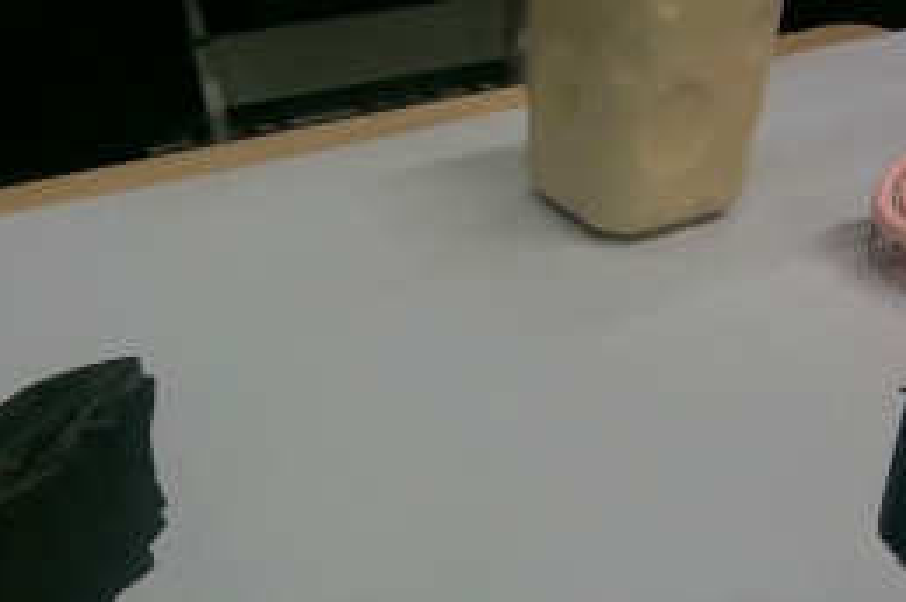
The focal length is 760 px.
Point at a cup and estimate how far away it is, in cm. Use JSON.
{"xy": [652, 12], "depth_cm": 27.5}
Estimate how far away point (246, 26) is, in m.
1.635
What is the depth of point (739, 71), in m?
0.303
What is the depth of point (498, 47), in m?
1.871
